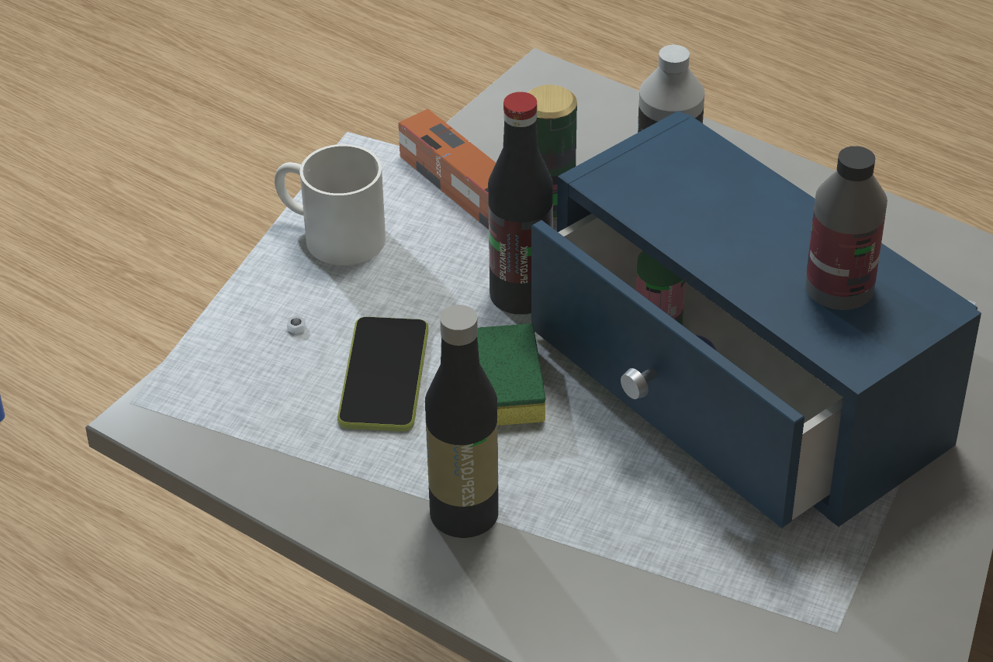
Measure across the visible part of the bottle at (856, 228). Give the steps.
Physical size ~ 5.8 cm
Edge pixels: (812, 223), (882, 232)
Apparent size = sqrt((882 - 812)**2 + (232 - 223)**2) = 71 px
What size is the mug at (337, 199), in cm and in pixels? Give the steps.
Physical size ~ 11.8 cm
Edge pixels: (317, 149), (363, 261)
Apparent size = sqrt((363 - 317)**2 + (261 - 149)**2) = 121 px
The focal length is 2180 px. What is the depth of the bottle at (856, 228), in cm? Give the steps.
Distance from the camera = focal length * physical size / apparent size = 2180 * 5.8 / 71 = 178.1 cm
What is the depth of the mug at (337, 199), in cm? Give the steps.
Distance from the camera = focal length * physical size / apparent size = 2180 * 11.8 / 121 = 212.6 cm
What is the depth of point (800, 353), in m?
1.807
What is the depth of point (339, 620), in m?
2.669
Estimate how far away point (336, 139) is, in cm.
336.9
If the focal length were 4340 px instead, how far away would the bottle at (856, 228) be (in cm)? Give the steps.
Distance from the camera = focal length * physical size / apparent size = 4340 * 5.8 / 71 = 354.5 cm
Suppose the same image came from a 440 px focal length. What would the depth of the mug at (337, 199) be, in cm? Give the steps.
Distance from the camera = focal length * physical size / apparent size = 440 * 11.8 / 121 = 42.9 cm
